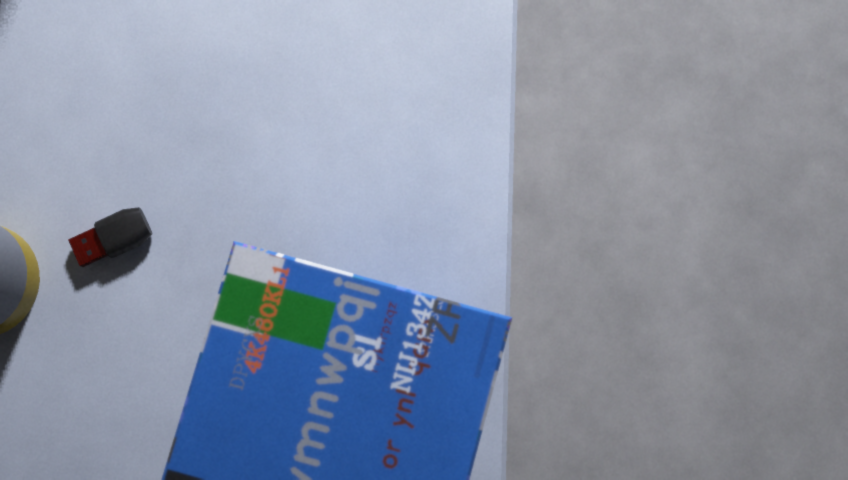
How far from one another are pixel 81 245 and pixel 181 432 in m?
0.21

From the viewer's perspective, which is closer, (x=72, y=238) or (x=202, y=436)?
(x=202, y=436)

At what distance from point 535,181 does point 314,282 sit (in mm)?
860

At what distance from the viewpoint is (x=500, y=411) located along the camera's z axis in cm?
44.8

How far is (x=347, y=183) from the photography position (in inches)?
18.19

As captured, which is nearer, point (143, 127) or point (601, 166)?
point (143, 127)

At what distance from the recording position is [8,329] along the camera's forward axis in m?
0.45

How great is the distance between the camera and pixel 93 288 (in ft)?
1.50

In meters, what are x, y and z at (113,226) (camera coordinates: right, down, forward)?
(-0.123, -0.005, 0.449)

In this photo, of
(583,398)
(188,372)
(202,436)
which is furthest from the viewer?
(583,398)

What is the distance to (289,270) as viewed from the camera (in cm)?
27.2

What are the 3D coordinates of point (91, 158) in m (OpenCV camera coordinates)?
(-0.136, -0.033, 0.464)

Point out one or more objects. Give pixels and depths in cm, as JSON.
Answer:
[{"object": "plug", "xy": [111, 236], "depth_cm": 44.9}]

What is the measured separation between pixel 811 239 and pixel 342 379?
3.056ft

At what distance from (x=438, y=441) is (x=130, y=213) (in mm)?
228

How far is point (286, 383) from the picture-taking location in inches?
10.54

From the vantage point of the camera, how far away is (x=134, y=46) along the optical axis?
470mm

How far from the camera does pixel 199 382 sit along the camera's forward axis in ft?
0.88
